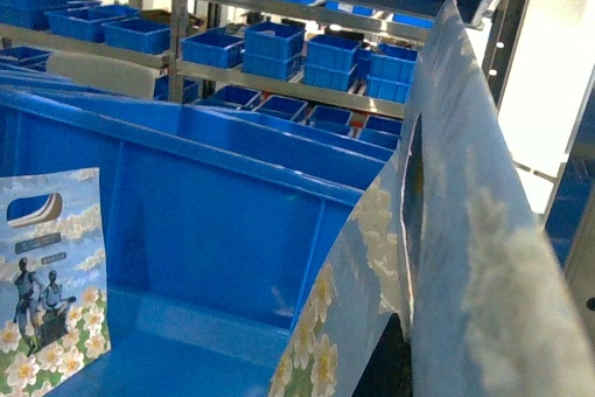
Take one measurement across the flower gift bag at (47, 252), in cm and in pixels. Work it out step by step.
Physical span ≈ 15.1 cm
Endpoints: (47, 175), (47, 392)
Apparent span = 392 − 175 = 217 px
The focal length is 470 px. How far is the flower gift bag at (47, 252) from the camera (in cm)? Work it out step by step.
Distance = focal length × physical span / apparent span = 470 × 15.1 / 217 = 32.7 cm
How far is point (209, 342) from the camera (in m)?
0.422
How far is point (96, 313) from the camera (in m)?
0.362
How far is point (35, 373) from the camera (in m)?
0.313
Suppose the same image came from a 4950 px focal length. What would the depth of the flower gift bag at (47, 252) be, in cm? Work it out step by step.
Distance = focal length × physical span / apparent span = 4950 × 15.1 / 217 = 344.4 cm
